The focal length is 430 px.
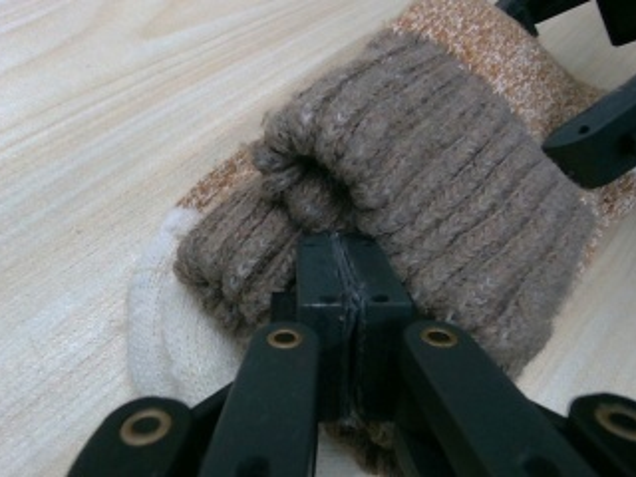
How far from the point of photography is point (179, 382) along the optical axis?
4.87 inches

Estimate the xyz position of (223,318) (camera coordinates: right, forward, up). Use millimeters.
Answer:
(-29, 129, -24)

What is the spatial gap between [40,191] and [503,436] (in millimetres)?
146

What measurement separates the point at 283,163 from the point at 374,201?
2.2cm

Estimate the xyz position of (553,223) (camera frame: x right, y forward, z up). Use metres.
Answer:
(0.064, 0.119, 0.004)

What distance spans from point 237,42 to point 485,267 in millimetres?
148

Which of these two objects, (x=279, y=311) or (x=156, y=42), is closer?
(x=279, y=311)

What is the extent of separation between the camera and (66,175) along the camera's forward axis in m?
0.140

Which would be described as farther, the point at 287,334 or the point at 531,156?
the point at 531,156

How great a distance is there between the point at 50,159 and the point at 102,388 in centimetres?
7.8

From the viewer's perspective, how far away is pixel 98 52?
16.4cm

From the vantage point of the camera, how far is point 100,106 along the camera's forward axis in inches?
6.09

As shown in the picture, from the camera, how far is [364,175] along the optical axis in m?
0.090

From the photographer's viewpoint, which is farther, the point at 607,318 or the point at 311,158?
the point at 607,318

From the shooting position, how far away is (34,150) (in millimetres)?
141

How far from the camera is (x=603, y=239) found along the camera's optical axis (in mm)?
189

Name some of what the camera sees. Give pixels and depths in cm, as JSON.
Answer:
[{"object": "brown ribbed cuff", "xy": [434, 169], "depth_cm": 9.9}]

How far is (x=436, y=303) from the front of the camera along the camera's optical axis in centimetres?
8.6
